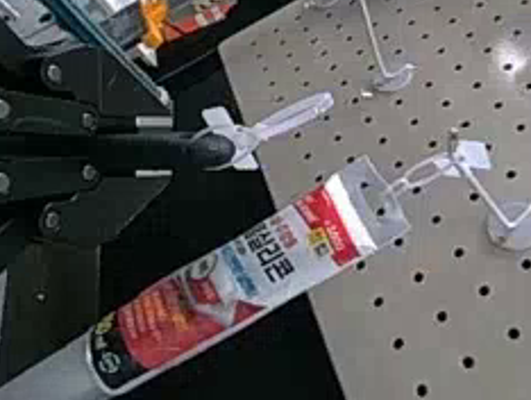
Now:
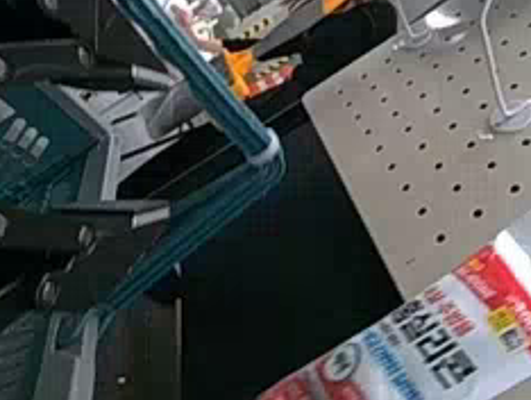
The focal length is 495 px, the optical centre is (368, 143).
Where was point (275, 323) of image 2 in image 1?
[187, 250]
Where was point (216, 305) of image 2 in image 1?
[134, 234]
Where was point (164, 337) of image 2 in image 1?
[83, 261]
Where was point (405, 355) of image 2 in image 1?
[247, 261]
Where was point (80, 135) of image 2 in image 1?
out of view
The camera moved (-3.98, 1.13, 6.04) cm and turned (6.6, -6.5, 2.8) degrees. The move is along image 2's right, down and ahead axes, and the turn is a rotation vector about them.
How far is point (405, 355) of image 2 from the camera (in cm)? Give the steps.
In image 1: (247, 261)
Lens distortion: small
Without the rotation = (247, 261) rotated by (-6.6, 6.5, -2.8) degrees = (309, 325)
Parallax in x = 309 - 405 = -96 px
Pixels from centre = 309 - 368 = -59 px
Depth = (focal length * move right - pixels from centre * move ahead) / parallax = (495 * (-3.98) - (-59) * 6.04) / (-96) = (-1970.1 - (-356.36)) / (-96) = -1613.74 / (-96) = 16.8 cm
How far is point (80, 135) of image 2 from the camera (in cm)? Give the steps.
In image 1: out of view, so can't triangulate
Depth: about 33.6 cm
